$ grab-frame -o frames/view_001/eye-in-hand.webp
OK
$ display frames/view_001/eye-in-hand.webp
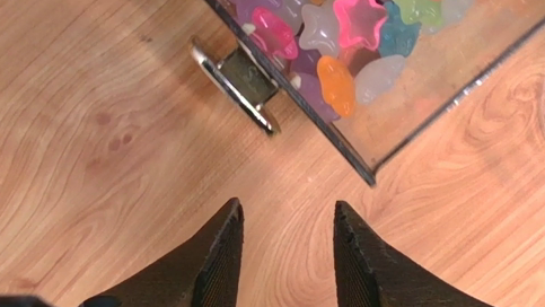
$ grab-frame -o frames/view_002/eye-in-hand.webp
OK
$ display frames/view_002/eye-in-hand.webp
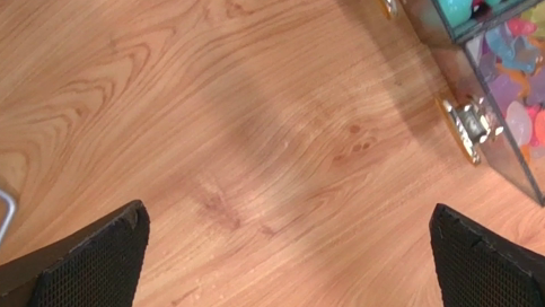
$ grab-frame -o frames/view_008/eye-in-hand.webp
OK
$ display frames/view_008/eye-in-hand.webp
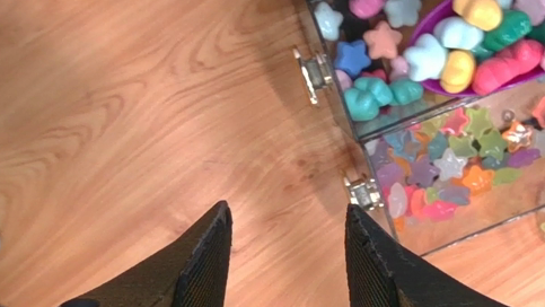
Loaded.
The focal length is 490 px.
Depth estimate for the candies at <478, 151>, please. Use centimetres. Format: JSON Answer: {"estimate_cm": 32.1}
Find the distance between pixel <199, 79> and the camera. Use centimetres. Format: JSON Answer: {"estimate_cm": 31.7}
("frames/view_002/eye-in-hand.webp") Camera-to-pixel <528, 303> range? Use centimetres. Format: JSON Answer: {"estimate_cm": 8.5}
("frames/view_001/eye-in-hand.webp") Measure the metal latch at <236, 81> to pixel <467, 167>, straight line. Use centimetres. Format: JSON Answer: {"estimate_cm": 11.0}
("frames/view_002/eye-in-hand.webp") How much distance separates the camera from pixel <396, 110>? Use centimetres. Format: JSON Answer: {"estimate_cm": 26.8}
